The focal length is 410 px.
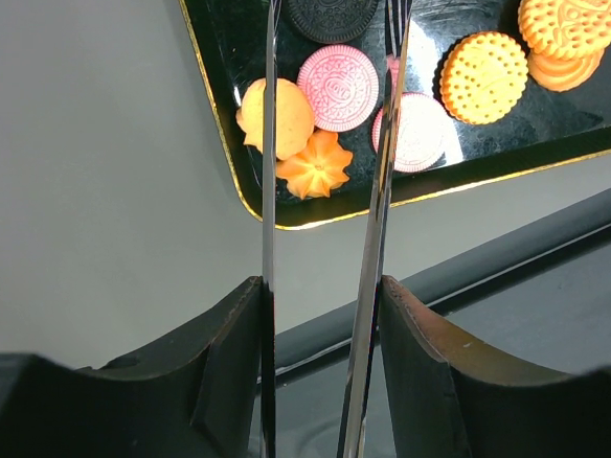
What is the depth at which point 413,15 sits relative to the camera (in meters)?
0.22

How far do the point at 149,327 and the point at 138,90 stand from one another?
150mm

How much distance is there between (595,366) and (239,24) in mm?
352

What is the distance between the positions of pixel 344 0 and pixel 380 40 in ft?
0.09

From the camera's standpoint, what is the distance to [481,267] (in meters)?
0.29

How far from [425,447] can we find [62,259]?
24.4cm

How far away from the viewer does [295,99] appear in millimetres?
207

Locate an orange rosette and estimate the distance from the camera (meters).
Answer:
[315,162], 0.227 meters

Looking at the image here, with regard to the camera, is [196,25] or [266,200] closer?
[266,200]

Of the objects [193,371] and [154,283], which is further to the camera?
[154,283]

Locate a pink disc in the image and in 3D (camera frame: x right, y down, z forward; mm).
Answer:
[337, 87], at (17, -76, 218)

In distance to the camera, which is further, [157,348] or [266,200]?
[266,200]

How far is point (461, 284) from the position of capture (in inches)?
11.49

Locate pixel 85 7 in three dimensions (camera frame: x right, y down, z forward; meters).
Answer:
(-0.110, -0.111, 0.207)

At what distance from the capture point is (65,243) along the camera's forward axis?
24.8 cm

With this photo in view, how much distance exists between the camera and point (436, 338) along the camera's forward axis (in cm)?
8.8

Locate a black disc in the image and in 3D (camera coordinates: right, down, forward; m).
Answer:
(332, 8), at (0.014, -0.115, 0.212)

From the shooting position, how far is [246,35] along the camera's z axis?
214 millimetres

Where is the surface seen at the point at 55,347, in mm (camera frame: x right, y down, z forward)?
(-165, 79, 272)

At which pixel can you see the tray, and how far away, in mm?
(229, 35), 214 mm

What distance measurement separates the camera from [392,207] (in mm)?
258
